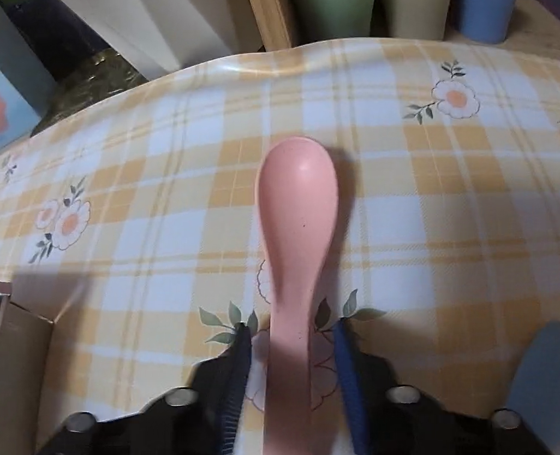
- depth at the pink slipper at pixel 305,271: can't see any pink slipper
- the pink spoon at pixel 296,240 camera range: 5.5in
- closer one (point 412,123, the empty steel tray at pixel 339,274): empty steel tray not visible
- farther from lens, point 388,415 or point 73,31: point 73,31
